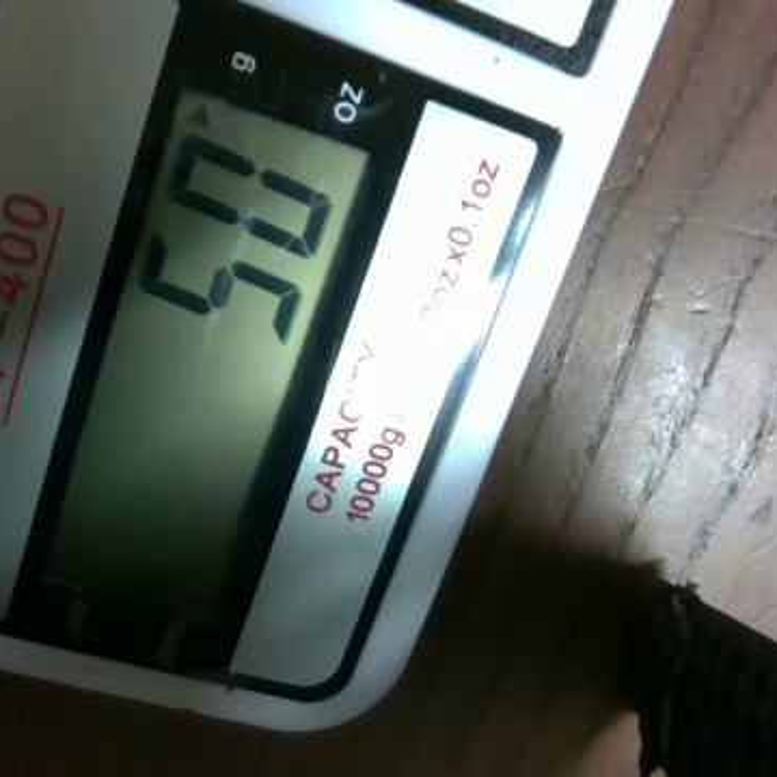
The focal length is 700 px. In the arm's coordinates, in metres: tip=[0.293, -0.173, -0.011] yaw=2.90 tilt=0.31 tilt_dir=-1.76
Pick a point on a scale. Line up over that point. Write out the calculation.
Scale: at (93, 268)
Spot straight below the gripper: (303, 637)
Error right in the picture ≈ -0.021 m
Error up in the picture ≈ 0.049 m
Picture right, in the arm's axes = (cos(yaw), sin(yaw)) = (cos(2.90), sin(2.90)) = (-0.971, 0.239)
Picture up, in the arm's axes = (-sin(yaw), cos(yaw)) = (-0.239, -0.971)
Move = error right × picture right + error up × picture up = -0.021 × (-0.971, 0.239) + 0.049 × (-0.239, -0.971) = (0.009, -0.053) m
Target = tip + move = (0.293, -0.173) + (0.009, -0.053) = (0.302, -0.226) m
Length of the move = √(0.009² + (-0.053)²) = 0.054 m
Lined up before moving (within 0.02 m)? 0.054 ≥ 0.02, so no
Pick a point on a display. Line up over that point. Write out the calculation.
Display: at (255, 184)
Spot straight below the gripper: (303, 637)
Error right in the picture ≈ -0.005 m
Error up in the picture ≈ 0.057 m
Picture right, in the arm's axes = (cos(yaw), sin(yaw)) = (cos(2.90), sin(2.90)) = (-0.971, 0.239)
Picture up, in the arm's axes = (-sin(yaw), cos(yaw)) = (-0.239, -0.971)
Move = error right × picture right + error up × picture up = -0.005 × (-0.971, 0.239) + 0.057 × (-0.239, -0.971) = (-0.009, -0.057) m
Target = tip + move = (0.293, -0.173) + (-0.009, -0.057) = (0.284, -0.230) m
Length of the move = √((-0.009)² + (-0.057)²) = 0.058 m
Lined up before moving (within 0.02 m)? 0.058 ≥ 0.02, so no
